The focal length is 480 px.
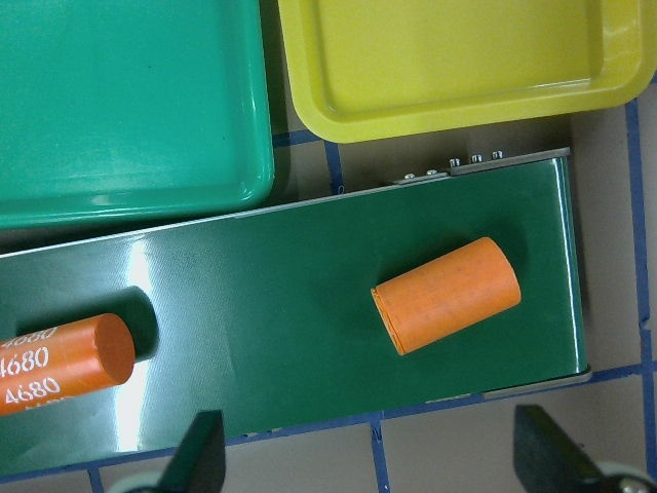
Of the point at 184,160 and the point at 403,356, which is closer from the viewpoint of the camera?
the point at 403,356

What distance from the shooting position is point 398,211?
0.309 m

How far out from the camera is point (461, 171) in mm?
306

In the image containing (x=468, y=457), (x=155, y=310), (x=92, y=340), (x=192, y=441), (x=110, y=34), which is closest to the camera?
(x=192, y=441)

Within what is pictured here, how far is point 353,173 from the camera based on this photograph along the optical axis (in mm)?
372

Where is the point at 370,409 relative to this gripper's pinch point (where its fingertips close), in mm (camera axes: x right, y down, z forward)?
(15, 54, 167)

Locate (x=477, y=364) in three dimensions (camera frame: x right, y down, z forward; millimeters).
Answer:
(100, 80, 325)

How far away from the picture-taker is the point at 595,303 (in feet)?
1.293

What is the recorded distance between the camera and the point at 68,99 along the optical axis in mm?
356

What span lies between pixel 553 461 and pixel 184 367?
0.839 ft

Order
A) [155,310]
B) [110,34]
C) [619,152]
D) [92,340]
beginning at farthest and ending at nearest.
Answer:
[619,152] > [110,34] > [155,310] > [92,340]

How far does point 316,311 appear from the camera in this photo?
31.7 cm

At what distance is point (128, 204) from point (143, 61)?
10.7 centimetres

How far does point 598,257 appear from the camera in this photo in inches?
15.27

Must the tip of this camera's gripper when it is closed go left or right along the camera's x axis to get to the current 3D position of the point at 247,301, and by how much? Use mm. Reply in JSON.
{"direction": "left", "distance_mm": 66}

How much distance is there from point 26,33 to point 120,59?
7.1 centimetres

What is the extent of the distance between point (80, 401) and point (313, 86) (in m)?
0.269

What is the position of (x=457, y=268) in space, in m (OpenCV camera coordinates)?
(0.079, 0.014, 0.297)

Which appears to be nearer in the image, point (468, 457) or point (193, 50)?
point (193, 50)

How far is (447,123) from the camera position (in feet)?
1.114

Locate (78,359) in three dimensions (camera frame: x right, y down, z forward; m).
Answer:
(-0.152, 0.068, 0.287)

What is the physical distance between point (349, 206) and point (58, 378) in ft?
0.680

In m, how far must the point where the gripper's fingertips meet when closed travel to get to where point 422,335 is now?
0.142

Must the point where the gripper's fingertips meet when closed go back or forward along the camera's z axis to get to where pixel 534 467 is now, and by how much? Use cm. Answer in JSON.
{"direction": "back", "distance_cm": 2.9}

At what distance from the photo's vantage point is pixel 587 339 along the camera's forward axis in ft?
1.309

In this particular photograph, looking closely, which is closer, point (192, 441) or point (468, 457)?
point (192, 441)

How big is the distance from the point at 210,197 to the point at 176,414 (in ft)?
0.506
